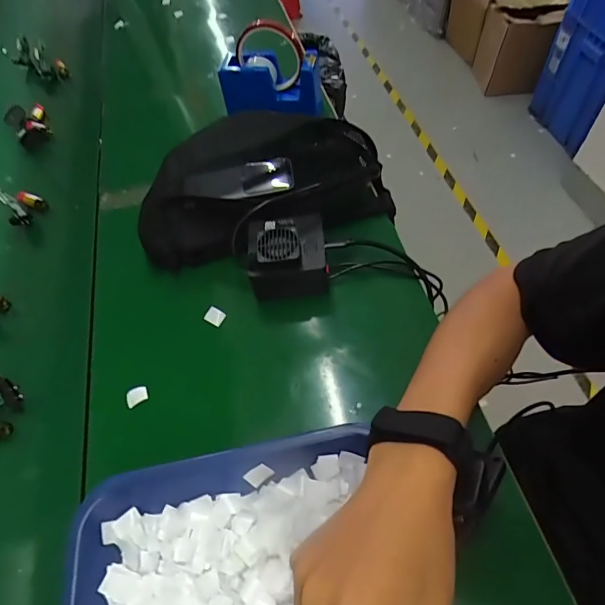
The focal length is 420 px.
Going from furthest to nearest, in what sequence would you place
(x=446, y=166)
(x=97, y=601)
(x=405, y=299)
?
1. (x=446, y=166)
2. (x=405, y=299)
3. (x=97, y=601)

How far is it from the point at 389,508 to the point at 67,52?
1.379 meters

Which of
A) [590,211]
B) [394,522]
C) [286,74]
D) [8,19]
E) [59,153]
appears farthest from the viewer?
[590,211]

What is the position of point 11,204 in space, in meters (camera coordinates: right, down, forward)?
(-0.365, -0.123, 0.525)

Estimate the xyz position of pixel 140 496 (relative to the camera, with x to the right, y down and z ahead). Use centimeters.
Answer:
(-12.8, 15.3, 33.0)

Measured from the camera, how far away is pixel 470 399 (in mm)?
290

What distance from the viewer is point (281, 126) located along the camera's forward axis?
18.74 inches

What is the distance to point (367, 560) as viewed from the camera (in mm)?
194

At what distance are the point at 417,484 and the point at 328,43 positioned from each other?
3.803ft

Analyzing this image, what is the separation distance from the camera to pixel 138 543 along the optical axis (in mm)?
318

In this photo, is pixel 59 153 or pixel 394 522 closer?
pixel 394 522

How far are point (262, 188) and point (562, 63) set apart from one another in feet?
6.104

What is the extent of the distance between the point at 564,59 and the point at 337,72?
1236 millimetres

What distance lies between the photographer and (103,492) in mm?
322

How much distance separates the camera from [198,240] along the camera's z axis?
1.498 feet

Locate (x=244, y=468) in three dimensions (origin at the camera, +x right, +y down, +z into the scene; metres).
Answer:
(-0.046, 0.129, 0.326)

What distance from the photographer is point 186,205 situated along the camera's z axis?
1.408ft

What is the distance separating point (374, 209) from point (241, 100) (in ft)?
0.803

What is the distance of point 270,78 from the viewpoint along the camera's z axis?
1.815 ft

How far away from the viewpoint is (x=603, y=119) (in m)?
1.352

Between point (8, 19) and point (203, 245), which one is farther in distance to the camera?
point (8, 19)

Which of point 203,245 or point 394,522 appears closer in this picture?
point 394,522

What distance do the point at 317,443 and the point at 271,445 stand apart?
35mm
